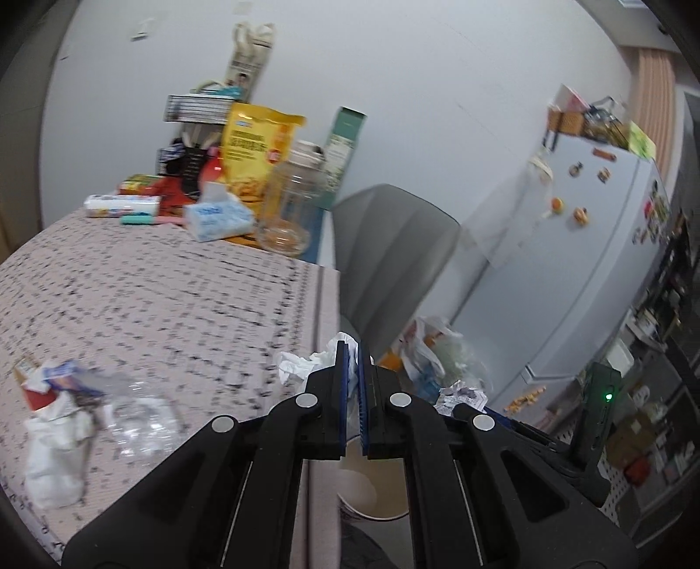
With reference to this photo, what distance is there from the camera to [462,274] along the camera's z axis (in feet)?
3.79

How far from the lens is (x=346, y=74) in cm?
72.2

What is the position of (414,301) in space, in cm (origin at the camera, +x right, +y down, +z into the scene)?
(16.3, 5.2, 65.6)

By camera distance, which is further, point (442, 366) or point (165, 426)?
point (442, 366)

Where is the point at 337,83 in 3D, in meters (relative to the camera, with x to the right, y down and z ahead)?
(-0.040, -0.674, 0.740)

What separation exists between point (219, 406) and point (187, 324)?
5.11 inches

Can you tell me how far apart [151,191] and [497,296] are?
1.23 meters

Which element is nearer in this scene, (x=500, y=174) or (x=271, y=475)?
(x=271, y=475)

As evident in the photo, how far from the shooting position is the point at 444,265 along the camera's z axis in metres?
0.66

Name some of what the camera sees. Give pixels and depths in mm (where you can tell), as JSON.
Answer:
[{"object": "tissue pack", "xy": [219, 216], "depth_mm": 481}, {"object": "white wad", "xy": [53, 455]}, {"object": "round bin", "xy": [372, 495]}, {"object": "crushed clear plastic bottle", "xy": [145, 416]}, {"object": "clear jar", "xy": [289, 205]}, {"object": "yellow bag", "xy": [256, 149], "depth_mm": 589}]

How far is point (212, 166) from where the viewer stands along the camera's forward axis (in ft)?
2.01

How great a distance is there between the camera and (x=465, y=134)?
83.5cm

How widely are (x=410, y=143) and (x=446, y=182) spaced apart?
208 millimetres

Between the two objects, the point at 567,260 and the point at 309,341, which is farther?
the point at 567,260

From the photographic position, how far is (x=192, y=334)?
298mm

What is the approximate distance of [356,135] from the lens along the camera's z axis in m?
0.78

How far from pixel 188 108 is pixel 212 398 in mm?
859

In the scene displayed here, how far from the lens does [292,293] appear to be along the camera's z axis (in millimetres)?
451
